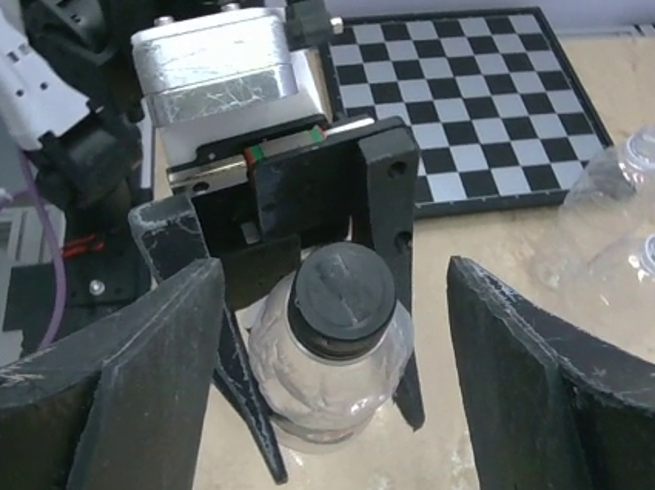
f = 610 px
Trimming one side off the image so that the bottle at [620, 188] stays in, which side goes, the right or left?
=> left
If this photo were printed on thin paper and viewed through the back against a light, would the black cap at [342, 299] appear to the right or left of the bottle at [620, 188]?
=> right
